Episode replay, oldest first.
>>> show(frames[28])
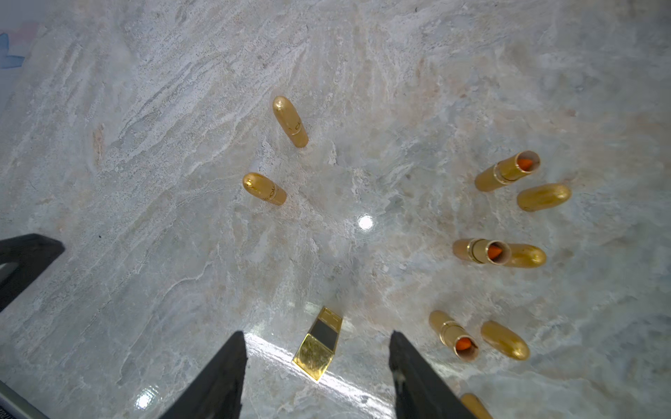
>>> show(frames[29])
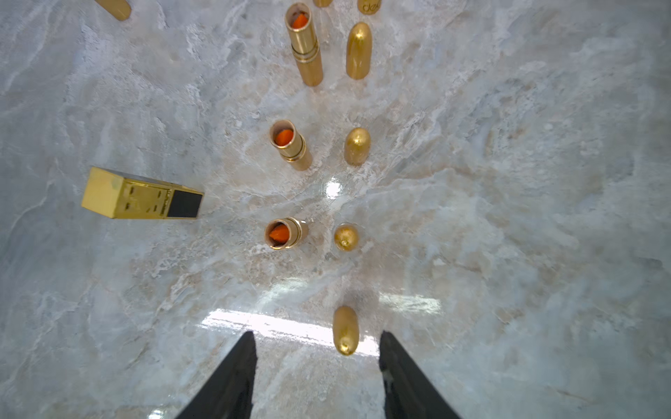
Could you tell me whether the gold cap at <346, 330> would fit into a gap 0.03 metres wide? Yes.
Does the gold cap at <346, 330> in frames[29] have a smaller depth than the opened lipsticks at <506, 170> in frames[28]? Yes.
